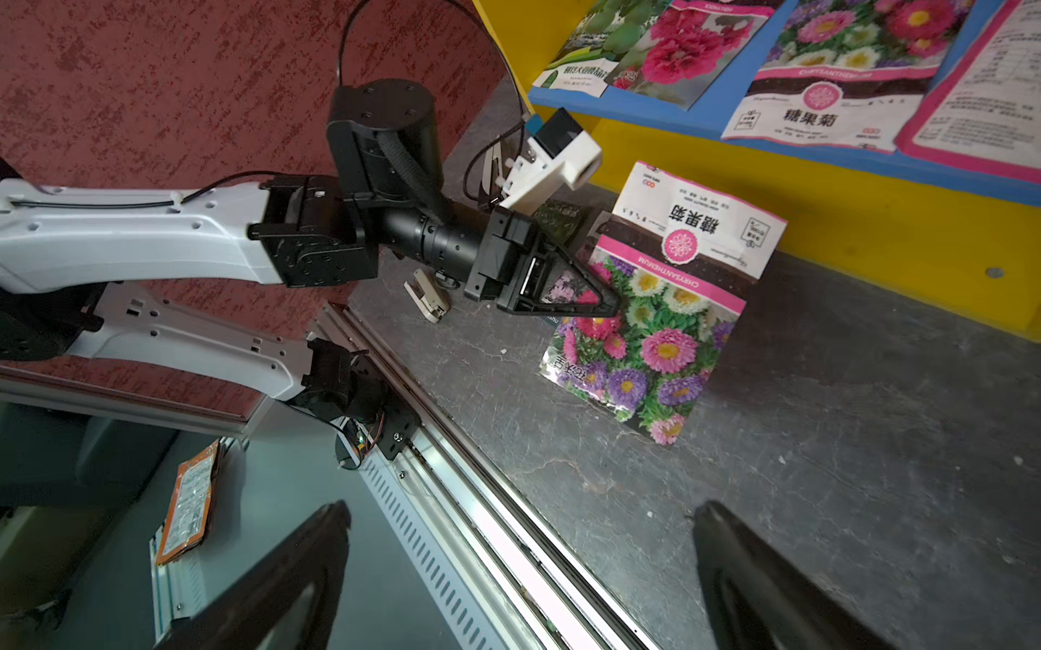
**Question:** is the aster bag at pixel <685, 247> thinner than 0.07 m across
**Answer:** No.

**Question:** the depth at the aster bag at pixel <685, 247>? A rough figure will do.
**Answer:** Depth: 27 cm.

